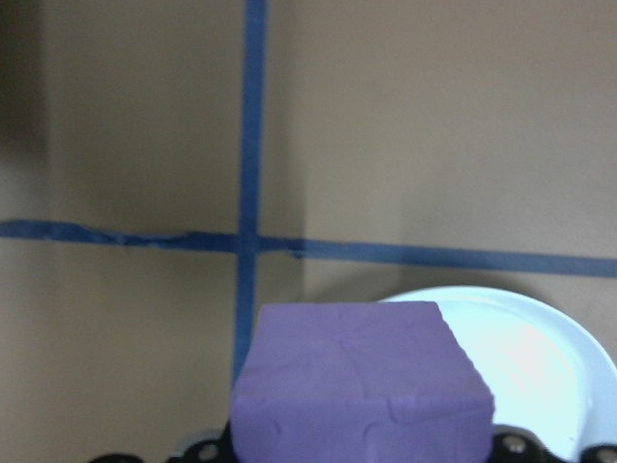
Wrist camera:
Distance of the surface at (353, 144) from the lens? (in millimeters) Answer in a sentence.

It's roughly 226 mm from the lens.

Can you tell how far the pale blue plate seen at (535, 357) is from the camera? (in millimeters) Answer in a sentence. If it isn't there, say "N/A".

It's 244 mm away.

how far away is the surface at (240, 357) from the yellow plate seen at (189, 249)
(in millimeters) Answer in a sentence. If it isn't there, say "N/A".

N/A

